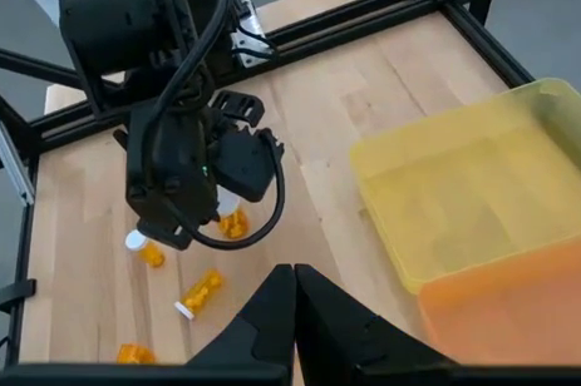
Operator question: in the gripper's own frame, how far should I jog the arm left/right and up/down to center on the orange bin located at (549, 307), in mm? 282 millimetres to the right, then 172 millimetres down.
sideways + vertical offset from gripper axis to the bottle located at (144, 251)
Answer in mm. 142 millimetres to the left, then 167 millimetres down.
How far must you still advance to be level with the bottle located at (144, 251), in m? 0.354 metres.
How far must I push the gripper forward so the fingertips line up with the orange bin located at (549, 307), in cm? 24.0 centimetres.
